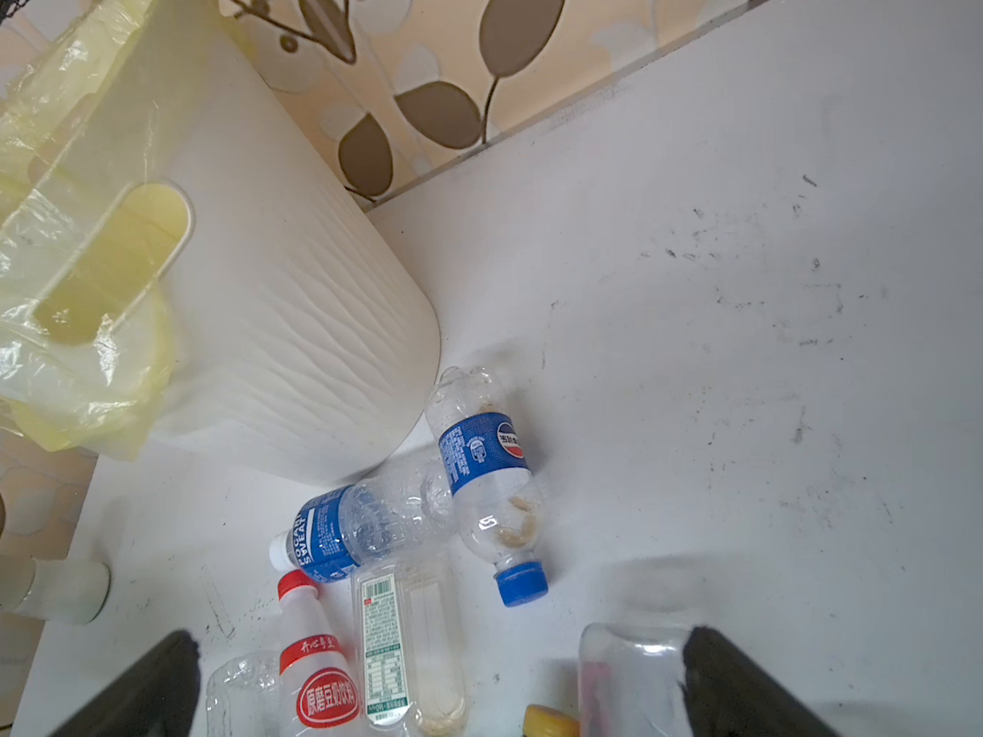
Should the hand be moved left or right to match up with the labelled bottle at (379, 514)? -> left
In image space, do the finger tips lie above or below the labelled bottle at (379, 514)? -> below
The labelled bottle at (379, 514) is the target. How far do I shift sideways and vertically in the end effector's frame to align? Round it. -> left 2 inches, down 6 inches
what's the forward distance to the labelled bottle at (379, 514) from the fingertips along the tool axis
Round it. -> ~8 inches
